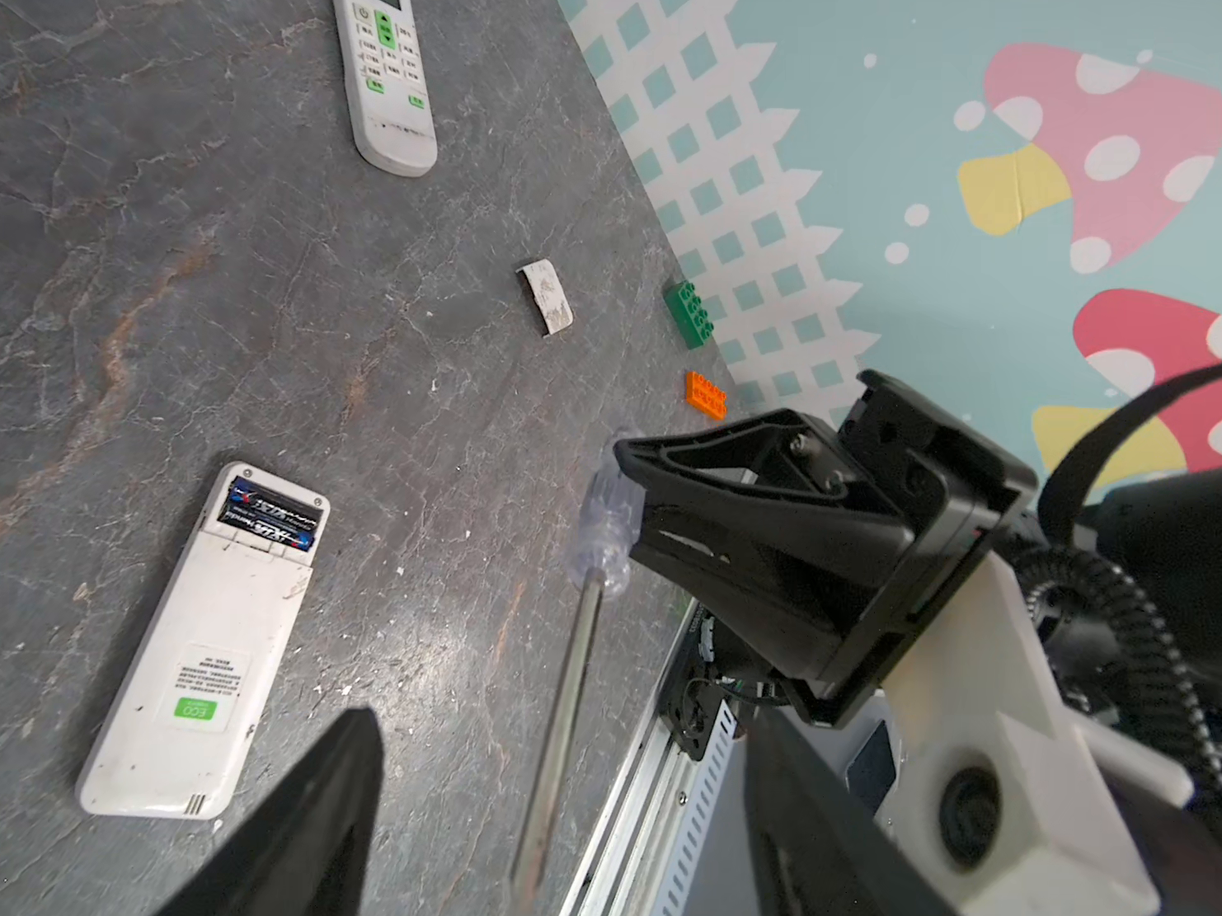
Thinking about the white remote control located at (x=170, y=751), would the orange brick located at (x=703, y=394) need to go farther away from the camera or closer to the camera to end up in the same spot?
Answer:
closer
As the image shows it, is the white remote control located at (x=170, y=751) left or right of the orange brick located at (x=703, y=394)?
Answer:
left
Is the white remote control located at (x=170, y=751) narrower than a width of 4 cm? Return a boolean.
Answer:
False
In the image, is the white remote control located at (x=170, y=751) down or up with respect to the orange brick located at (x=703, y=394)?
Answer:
down
